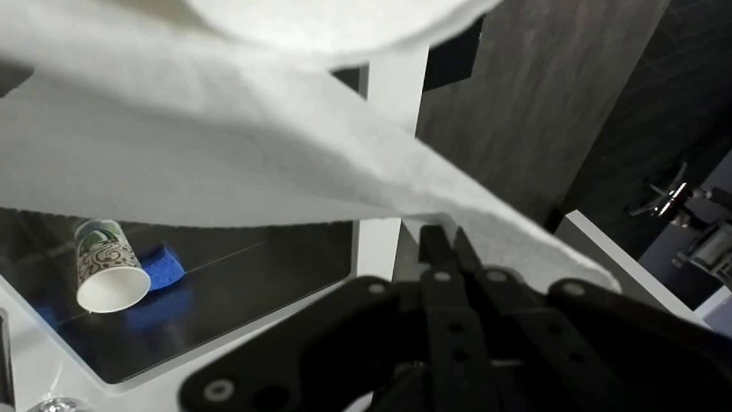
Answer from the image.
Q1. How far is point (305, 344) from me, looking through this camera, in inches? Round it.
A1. 4 in

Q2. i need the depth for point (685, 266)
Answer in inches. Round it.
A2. 188 in

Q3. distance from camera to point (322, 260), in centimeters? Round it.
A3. 81 cm

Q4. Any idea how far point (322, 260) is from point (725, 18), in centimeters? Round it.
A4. 326 cm

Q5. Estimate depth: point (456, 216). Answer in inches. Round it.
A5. 7 in

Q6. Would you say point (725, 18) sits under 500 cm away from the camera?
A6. Yes

